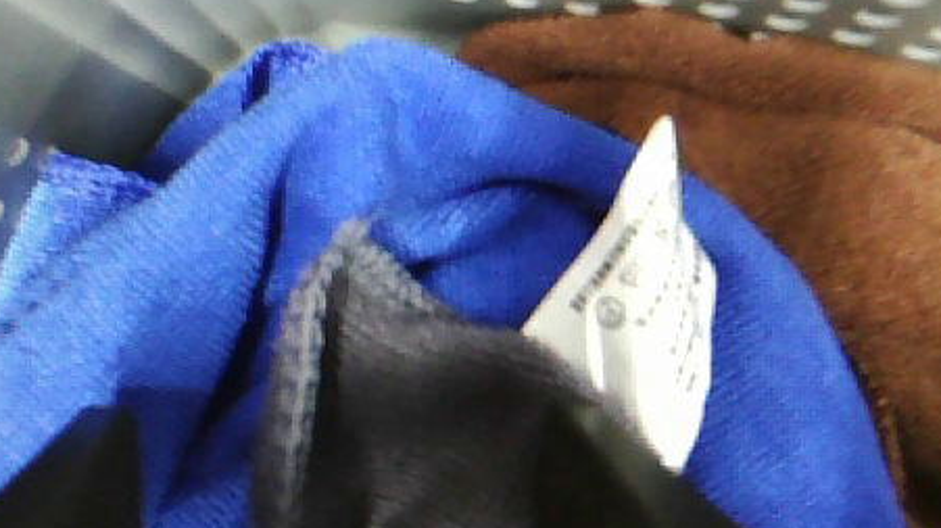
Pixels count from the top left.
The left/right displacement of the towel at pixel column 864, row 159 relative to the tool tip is 8.3 centimetres right.
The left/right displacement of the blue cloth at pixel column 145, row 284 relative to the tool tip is 2.5 centimetres left.
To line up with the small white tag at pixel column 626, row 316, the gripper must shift right.
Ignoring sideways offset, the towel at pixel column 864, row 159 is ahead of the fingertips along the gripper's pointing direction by 5.0 centimetres.
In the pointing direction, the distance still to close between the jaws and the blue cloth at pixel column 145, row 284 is 2.2 centimetres.
